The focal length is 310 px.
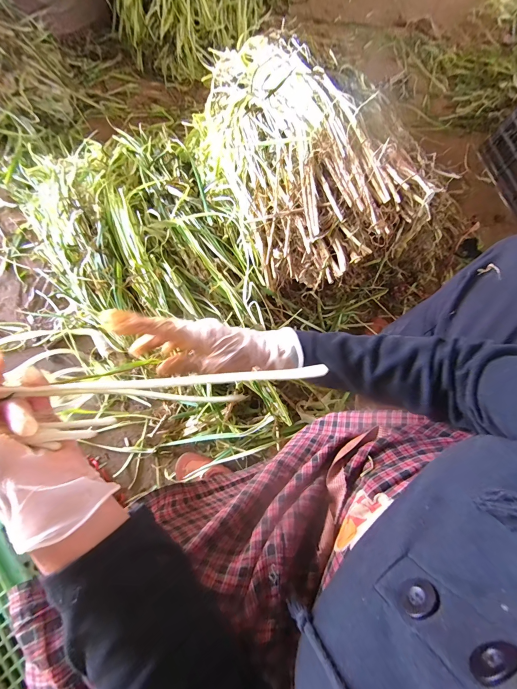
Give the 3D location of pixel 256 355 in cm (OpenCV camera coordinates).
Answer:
(-0.2, 1.2, 33.1)

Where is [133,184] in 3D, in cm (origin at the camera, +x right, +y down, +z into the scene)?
(-35.7, -45.8, 87.4)

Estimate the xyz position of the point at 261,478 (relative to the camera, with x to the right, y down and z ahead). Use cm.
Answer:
(0.4, 17.7, 40.2)

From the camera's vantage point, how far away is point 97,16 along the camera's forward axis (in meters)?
1.077

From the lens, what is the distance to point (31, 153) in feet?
2.923

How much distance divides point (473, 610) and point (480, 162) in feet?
4.378

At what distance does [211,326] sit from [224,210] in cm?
49.9

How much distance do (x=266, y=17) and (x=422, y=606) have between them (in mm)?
1841

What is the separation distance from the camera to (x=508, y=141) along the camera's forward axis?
99.0 centimetres

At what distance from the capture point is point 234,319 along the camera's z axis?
2.165 feet

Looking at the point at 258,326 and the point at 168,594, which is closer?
the point at 168,594

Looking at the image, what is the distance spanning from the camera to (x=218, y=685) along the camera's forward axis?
0.228 metres

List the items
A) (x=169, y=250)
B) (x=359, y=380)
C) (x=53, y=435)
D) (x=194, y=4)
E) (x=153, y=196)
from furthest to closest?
(x=194, y=4) > (x=153, y=196) > (x=169, y=250) > (x=359, y=380) > (x=53, y=435)

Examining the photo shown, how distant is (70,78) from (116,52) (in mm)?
224

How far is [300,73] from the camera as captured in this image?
56.6 centimetres

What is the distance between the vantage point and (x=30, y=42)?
946 millimetres

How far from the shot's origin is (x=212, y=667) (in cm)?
23.4

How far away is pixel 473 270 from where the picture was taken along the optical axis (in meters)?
0.415

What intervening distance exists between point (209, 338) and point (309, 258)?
0.395m

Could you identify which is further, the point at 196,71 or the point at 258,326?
the point at 196,71

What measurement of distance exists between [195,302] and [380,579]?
53.8 centimetres

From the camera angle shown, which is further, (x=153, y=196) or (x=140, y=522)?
(x=153, y=196)

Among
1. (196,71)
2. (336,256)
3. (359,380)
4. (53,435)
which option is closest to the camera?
(53,435)
